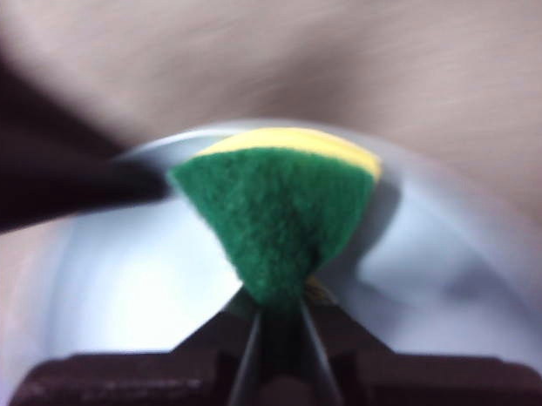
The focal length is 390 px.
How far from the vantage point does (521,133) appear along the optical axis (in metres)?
0.247

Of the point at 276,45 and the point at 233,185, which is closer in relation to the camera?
the point at 233,185

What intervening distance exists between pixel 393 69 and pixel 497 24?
0.254 ft

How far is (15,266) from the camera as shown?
276 millimetres

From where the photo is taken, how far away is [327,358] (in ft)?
0.248

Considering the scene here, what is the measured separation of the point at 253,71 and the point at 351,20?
0.082 m

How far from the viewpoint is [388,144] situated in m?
0.259

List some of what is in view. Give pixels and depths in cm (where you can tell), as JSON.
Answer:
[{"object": "cloth", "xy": [277, 212], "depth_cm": 11.9}, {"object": "plate", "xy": [125, 290]}]

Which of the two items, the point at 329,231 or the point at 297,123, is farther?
the point at 297,123

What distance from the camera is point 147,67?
323 mm

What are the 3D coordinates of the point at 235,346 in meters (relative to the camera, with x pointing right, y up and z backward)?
(-0.007, -0.030, -0.082)

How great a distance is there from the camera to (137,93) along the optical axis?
12.56 inches

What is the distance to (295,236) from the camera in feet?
0.388

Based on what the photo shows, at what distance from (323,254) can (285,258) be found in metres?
0.017

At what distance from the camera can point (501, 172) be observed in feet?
0.800

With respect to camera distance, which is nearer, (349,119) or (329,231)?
(329,231)

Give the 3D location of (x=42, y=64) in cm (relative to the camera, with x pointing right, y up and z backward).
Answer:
(-20.3, 12.3, -35.4)

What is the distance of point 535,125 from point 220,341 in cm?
25.4
